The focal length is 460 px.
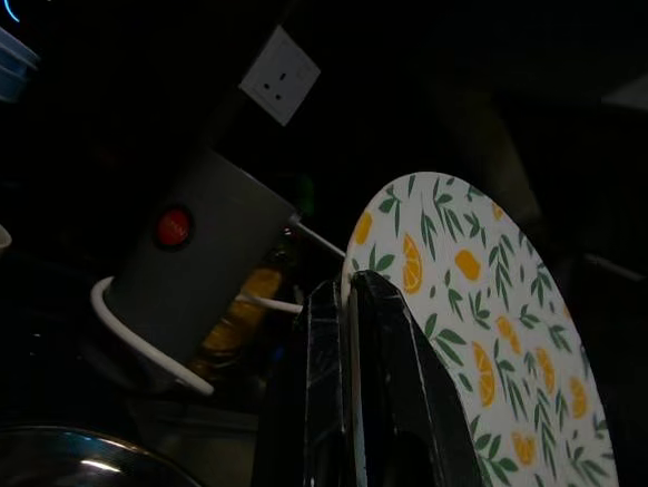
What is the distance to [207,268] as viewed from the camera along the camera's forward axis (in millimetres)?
433

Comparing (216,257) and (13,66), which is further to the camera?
(216,257)

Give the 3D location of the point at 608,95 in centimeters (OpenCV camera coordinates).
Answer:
(31.0, -16.2, 49.7)

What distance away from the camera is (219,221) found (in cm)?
43.5

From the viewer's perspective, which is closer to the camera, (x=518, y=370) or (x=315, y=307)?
(x=315, y=307)

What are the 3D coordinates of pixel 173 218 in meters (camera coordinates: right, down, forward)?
(-0.148, -0.024, 0.440)

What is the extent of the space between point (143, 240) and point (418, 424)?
0.43 m

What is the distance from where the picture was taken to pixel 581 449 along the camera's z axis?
7.53 inches

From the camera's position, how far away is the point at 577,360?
8.48 inches

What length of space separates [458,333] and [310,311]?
96mm

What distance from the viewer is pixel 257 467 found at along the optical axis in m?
0.07

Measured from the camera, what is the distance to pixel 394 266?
146mm

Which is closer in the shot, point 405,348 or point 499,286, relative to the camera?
point 405,348

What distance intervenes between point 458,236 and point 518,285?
0.143ft

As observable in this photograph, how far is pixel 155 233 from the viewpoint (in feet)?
1.46

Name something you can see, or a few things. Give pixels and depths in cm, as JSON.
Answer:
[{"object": "plate", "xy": [489, 343], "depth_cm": 18.1}]

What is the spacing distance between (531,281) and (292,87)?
0.46 metres

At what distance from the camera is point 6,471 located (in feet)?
0.69
